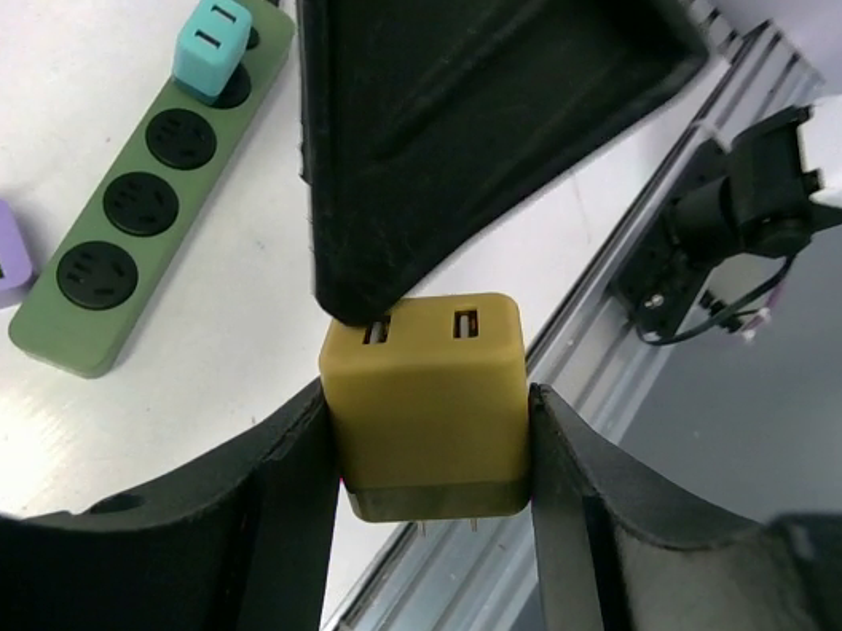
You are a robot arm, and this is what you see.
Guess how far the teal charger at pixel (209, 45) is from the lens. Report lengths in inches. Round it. 13
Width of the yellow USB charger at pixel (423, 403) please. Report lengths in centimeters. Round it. 4
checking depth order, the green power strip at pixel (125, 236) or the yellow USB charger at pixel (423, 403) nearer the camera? yellow USB charger
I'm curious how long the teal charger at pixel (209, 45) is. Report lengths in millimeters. 53
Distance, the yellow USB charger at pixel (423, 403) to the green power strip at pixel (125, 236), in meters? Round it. 0.28
